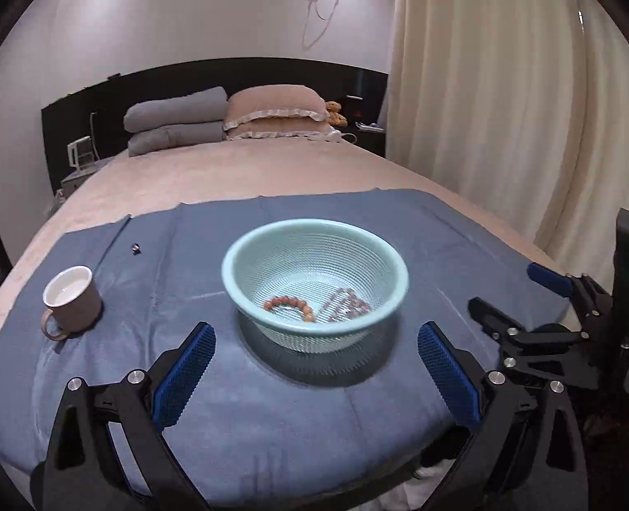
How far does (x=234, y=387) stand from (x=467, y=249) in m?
0.476

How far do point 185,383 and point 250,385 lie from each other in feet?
0.527

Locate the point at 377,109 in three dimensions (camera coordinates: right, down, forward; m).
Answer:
(0.489, -1.136, 1.671)

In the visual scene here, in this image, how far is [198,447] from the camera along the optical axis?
151mm

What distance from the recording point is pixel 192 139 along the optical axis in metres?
1.084

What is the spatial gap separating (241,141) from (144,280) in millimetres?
1097

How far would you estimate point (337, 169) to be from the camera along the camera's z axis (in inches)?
31.62

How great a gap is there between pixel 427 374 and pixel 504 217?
42.15 inches

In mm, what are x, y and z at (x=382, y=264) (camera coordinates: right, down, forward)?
(79, 10, 288)

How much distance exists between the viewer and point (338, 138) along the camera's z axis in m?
1.240

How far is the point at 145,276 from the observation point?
0.307 meters

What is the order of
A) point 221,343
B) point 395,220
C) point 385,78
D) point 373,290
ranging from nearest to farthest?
point 221,343, point 373,290, point 395,220, point 385,78

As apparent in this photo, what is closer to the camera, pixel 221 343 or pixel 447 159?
pixel 221 343

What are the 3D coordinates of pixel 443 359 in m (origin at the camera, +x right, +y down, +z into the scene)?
(0.050, 0.040, 0.082)

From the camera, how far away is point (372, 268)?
0.298 meters

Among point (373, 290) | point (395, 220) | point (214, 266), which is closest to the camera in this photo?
point (373, 290)

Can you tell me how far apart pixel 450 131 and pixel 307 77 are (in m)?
0.999

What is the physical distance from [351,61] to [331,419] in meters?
2.017

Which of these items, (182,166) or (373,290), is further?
(182,166)

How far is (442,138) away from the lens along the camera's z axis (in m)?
1.157

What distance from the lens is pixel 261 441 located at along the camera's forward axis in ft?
0.550

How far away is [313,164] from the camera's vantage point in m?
0.829

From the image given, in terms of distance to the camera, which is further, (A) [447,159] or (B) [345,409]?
(A) [447,159]
